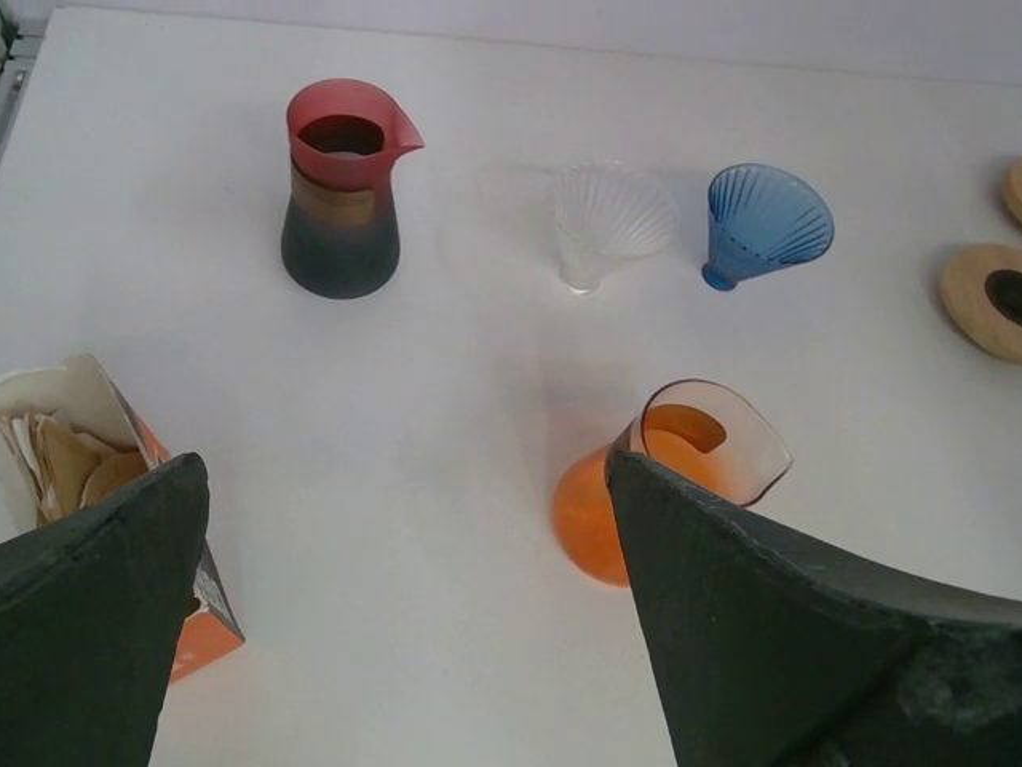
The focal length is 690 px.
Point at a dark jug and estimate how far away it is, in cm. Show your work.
Pixel: (355, 135)
Edges: (347, 298), (356, 79)
Size in the image = sqrt((356 - 347)^2 + (298 - 79)^2) = 219 px
Physical size ≈ 14.7 cm
Depth = focal length * physical size / size in the image = 690 * 14.7 / 219 = 46.3 cm
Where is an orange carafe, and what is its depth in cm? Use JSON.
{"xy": [698, 430], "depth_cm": 38.2}
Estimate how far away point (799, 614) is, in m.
0.08
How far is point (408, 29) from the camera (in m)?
0.66
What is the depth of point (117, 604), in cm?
10.3
